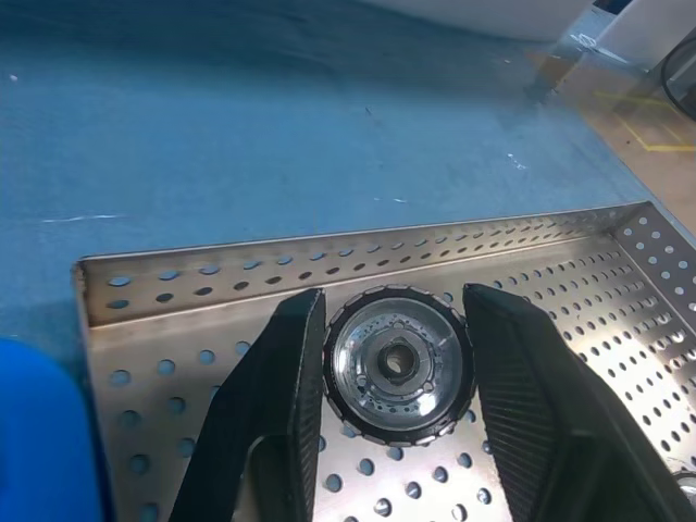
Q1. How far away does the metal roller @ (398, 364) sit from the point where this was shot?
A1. The depth of the metal roller @ (398, 364) is 9.9 cm.

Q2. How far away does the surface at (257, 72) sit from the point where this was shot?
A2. The depth of the surface at (257, 72) is 27.7 cm.

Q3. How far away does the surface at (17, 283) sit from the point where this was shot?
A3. The depth of the surface at (17, 283) is 14.2 cm.

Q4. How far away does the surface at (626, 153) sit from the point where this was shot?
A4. The depth of the surface at (626, 153) is 49.7 cm.

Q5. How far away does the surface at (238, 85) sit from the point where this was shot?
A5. The depth of the surface at (238, 85) is 26.1 cm.

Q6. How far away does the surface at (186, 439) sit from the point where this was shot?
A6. The depth of the surface at (186, 439) is 14.0 cm.

